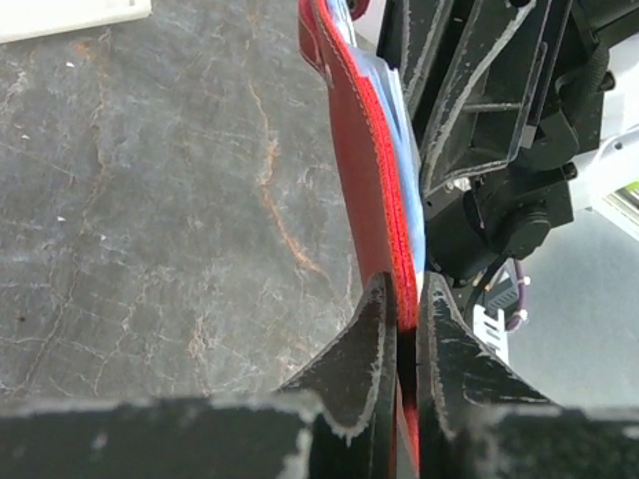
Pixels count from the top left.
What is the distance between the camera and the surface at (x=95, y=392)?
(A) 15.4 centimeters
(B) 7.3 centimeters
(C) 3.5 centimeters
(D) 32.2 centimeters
(D) 32.2 centimeters
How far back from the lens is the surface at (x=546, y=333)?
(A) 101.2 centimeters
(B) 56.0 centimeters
(B) 56.0 centimeters
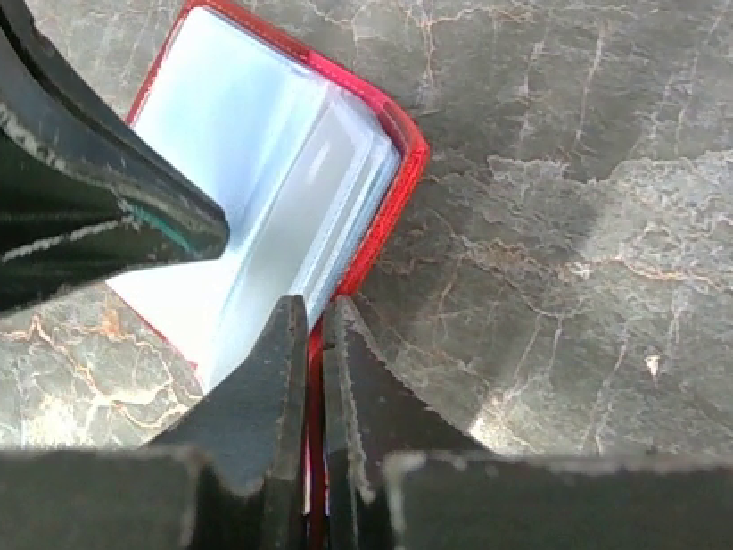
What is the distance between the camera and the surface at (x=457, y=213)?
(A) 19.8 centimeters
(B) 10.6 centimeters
(A) 19.8 centimeters
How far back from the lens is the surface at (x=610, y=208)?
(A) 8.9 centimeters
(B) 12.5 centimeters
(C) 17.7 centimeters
(C) 17.7 centimeters
